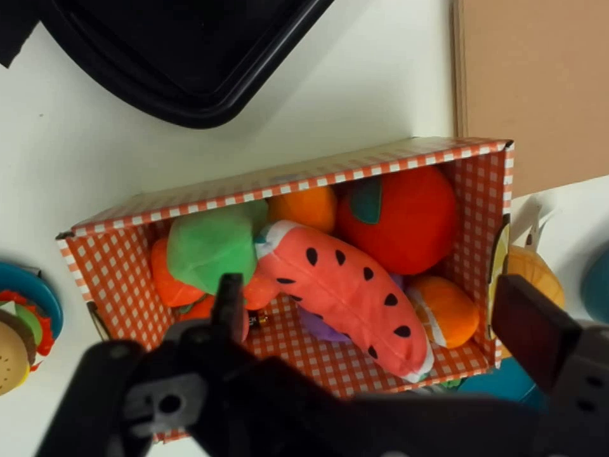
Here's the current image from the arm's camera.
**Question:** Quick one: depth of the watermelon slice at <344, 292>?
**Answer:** Approximately 11 inches.

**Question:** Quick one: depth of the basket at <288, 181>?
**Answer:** Approximately 10 inches.

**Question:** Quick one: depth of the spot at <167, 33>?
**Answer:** Approximately 12 inches.

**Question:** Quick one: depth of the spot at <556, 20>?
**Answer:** Approximately 13 inches.

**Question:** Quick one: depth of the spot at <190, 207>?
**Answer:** Approximately 10 inches.

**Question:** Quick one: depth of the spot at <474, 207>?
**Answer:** Approximately 13 inches.

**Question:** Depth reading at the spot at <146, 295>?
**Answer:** Approximately 13 inches.

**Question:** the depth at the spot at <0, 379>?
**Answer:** Approximately 13 inches.

